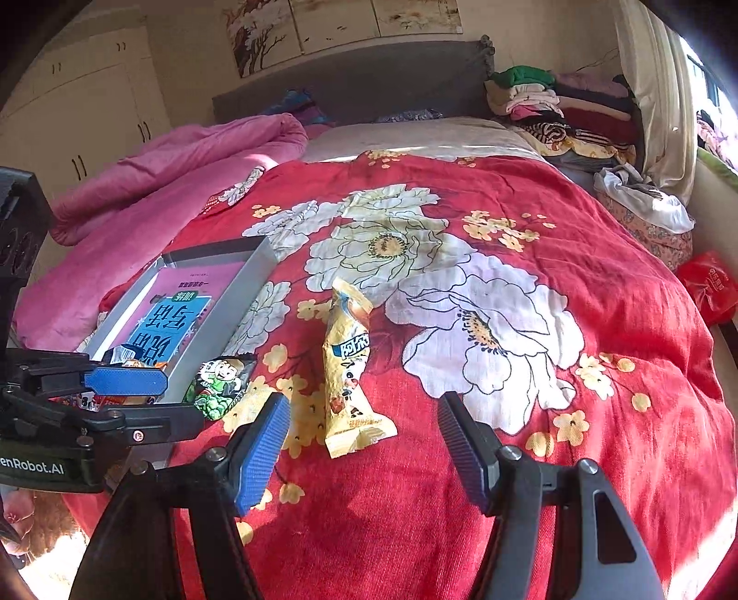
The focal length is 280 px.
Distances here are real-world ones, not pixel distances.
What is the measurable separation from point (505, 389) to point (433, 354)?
0.165 ft

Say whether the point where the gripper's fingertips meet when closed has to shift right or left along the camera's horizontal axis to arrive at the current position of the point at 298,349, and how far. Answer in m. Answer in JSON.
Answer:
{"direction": "left", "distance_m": 0.051}

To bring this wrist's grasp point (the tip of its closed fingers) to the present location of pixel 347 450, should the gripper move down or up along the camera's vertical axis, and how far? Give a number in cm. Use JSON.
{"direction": "down", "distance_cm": 2.8}

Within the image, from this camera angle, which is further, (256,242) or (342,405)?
(256,242)

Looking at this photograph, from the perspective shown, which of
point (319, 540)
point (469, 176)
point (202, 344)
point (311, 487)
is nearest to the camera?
point (319, 540)

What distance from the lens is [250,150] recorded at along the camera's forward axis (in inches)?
28.20

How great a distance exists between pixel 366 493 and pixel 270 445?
0.223 ft

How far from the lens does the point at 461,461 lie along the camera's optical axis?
0.08m

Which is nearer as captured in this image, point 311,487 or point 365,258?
point 311,487

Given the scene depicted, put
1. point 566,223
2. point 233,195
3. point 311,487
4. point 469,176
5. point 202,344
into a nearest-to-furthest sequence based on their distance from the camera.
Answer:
point 311,487, point 202,344, point 566,223, point 469,176, point 233,195

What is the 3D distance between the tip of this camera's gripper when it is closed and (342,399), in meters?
0.02

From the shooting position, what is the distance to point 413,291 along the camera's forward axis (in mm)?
207

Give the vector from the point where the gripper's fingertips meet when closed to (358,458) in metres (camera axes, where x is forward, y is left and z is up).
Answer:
(0.013, 0.005, -0.037)

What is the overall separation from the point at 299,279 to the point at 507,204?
0.948 ft

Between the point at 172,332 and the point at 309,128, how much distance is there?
1805mm

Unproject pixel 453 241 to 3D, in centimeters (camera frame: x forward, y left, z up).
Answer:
(25.0, -8.2, 7.7)

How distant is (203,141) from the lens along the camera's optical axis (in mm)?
637

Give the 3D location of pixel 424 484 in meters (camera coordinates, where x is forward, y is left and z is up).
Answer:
(0.130, -0.031, -0.085)

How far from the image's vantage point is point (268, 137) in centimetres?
77.2

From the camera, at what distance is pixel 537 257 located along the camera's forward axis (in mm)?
224

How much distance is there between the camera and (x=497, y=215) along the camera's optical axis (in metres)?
0.30

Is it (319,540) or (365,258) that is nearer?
(319,540)

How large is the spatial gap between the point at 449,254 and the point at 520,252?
7.6cm

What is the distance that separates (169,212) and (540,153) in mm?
1509

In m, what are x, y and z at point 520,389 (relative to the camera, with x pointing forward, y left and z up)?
(0.150, -0.093, -0.040)

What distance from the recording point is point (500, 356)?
164mm

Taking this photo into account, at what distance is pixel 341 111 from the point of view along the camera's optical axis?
1570 mm
